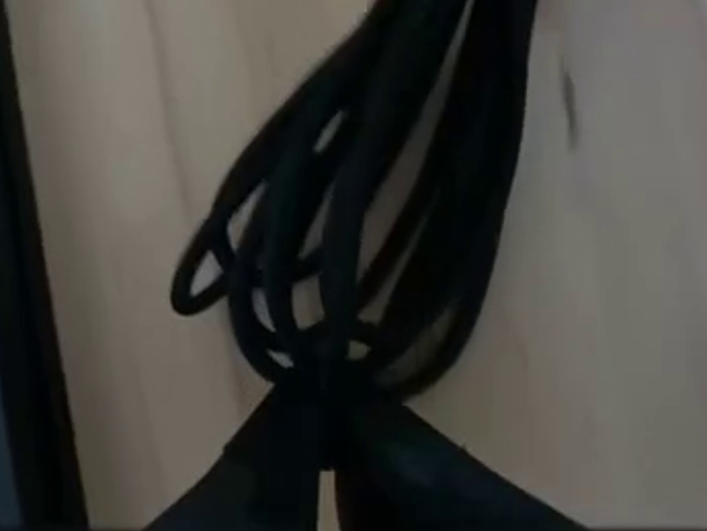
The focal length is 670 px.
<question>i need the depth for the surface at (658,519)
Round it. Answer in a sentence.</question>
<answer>That's 4 inches.</answer>
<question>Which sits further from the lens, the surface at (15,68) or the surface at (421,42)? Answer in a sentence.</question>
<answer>The surface at (15,68) is farther.</answer>
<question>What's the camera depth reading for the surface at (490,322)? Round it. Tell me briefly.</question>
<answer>Somewhere near 5 inches.</answer>
